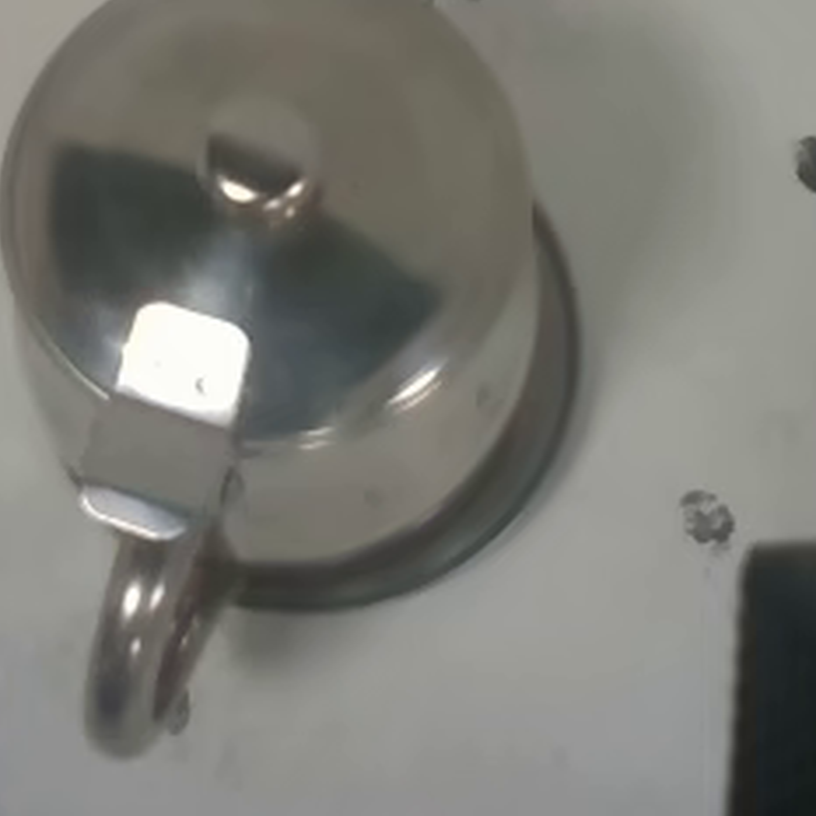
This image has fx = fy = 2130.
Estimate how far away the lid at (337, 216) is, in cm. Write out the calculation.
Real span: about 7.3 cm
Edge pixels: (28, 101), (514, 283)
Span in pixels = sqrt((514 - 28)^2 + (283 - 101)^2) = 519 px
Depth = focal length * real span / span in pixels = 2130 * 7.3 / 519 = 30.0 cm
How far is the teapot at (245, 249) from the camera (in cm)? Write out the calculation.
Real span: about 7.3 cm
Edge pixels: (12, 289), (533, 201)
Span in pixels = sqrt((533 - 12)^2 + (289 - 201)^2) = 528 px
Depth = focal length * real span / span in pixels = 2130 * 7.3 / 528 = 29.4 cm
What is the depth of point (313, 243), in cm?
28.3
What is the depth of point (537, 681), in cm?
35.7
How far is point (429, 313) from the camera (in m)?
0.285
